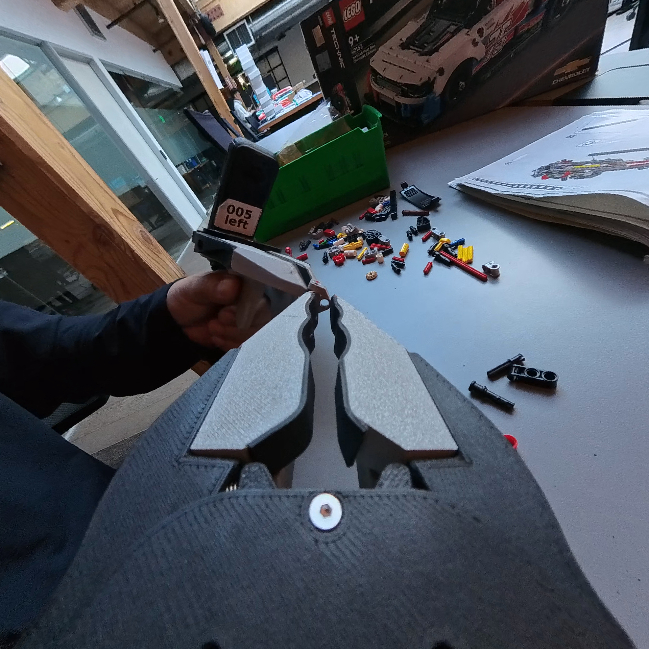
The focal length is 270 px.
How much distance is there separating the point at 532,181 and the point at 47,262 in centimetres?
453.0

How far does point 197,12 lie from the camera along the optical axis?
4687mm

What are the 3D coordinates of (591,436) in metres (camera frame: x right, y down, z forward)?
(0.133, 0.055, 0.135)

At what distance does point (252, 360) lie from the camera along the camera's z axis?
3.57 inches

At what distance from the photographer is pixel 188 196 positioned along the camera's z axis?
4.765 meters

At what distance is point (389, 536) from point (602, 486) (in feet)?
0.461

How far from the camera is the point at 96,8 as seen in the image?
414.9 centimetres

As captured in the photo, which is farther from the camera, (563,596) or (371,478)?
(371,478)

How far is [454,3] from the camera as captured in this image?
1.455 ft

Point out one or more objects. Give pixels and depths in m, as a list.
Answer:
- green bin (326, 175): 0.447 m

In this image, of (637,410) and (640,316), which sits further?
(640,316)

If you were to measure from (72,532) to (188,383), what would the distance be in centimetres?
146.0

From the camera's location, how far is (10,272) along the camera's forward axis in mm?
2872

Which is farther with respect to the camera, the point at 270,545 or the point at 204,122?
the point at 204,122

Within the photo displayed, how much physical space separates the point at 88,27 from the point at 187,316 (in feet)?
21.329

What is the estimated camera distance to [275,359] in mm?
91

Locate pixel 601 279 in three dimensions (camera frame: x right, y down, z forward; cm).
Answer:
(19.5, -3.2, 19.1)

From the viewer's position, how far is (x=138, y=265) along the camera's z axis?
83.4 centimetres
